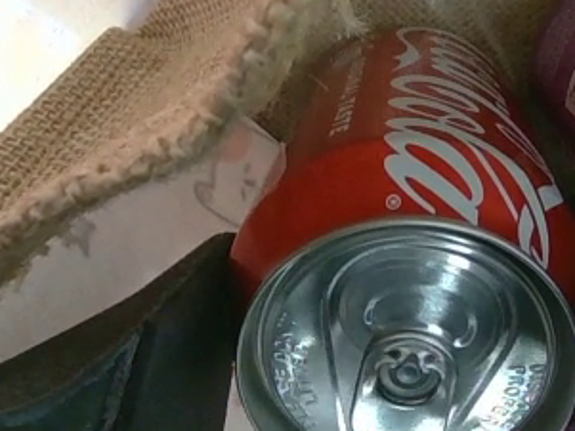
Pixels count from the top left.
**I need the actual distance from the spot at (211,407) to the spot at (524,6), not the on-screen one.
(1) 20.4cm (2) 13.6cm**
(2)

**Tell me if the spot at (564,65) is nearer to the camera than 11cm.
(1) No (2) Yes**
(1)

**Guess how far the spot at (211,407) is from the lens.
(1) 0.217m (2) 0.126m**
(2)

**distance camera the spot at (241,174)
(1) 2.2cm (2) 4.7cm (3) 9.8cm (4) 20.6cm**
(4)

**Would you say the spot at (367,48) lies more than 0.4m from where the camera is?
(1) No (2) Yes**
(1)

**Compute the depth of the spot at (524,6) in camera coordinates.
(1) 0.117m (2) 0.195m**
(2)

